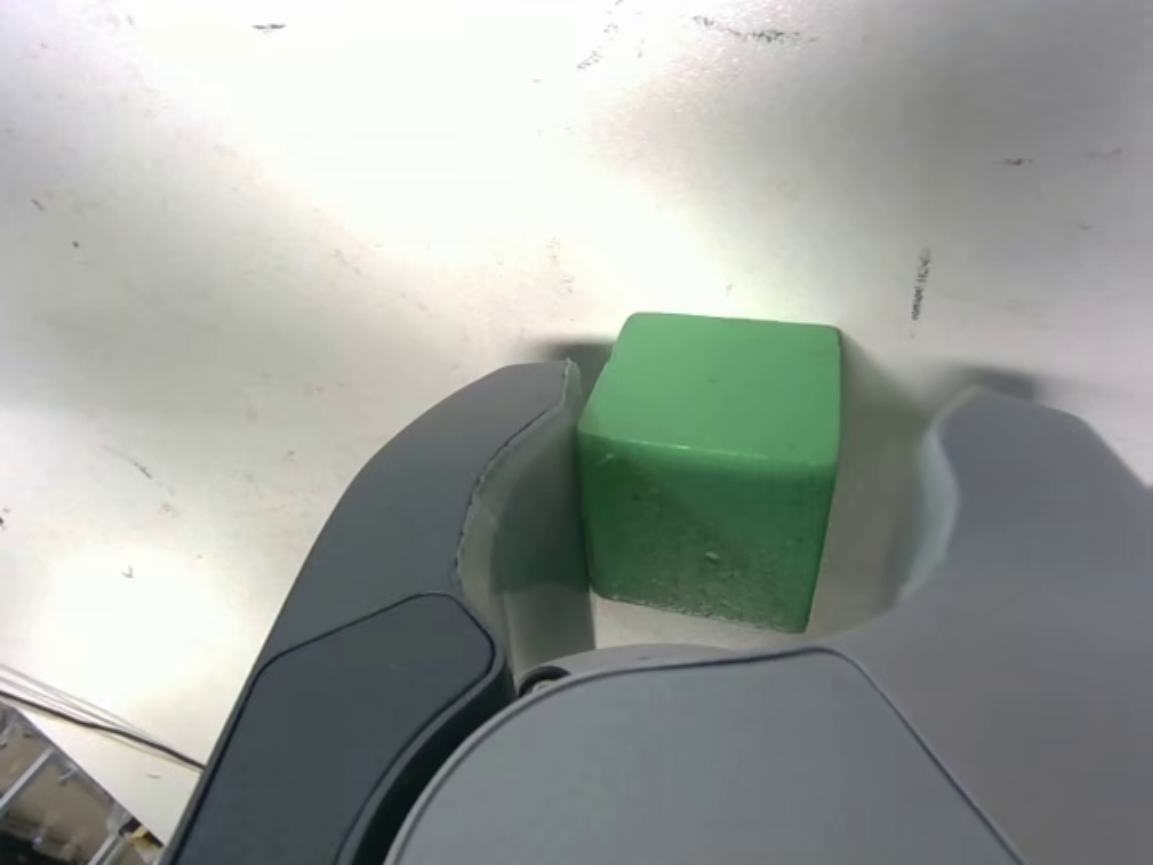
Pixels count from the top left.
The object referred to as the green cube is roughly 5.4 centimetres long.
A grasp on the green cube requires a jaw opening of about 3.8 centimetres.
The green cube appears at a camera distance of 10.4 centimetres.
